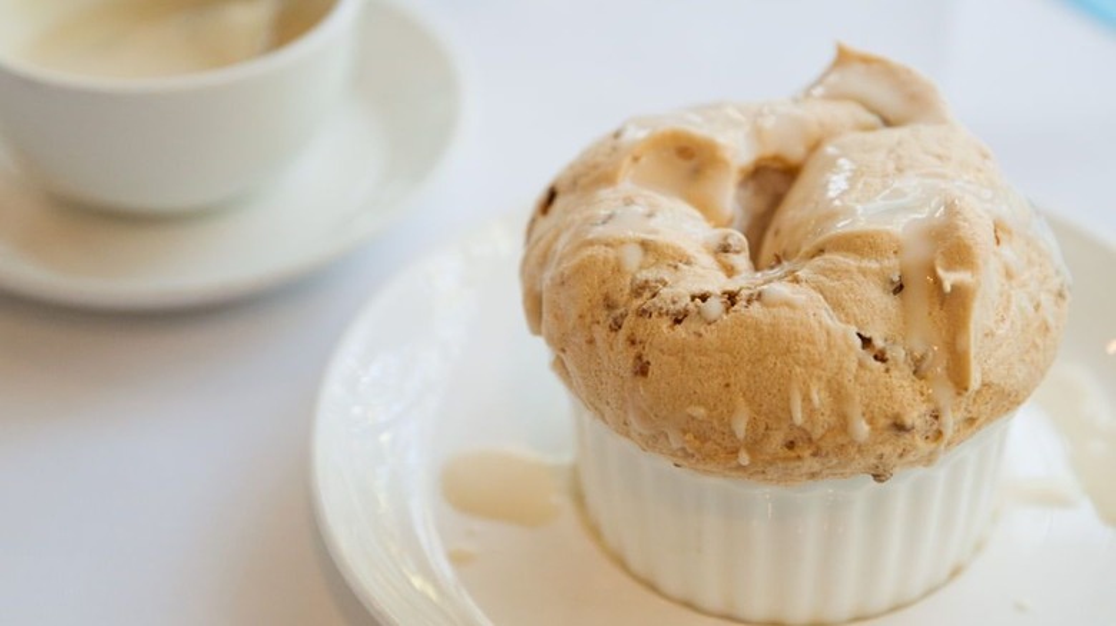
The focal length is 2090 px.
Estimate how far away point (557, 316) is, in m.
0.418
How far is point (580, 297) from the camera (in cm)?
41.2
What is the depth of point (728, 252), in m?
0.416
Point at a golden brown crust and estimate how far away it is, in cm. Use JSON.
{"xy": [810, 285], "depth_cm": 39.9}
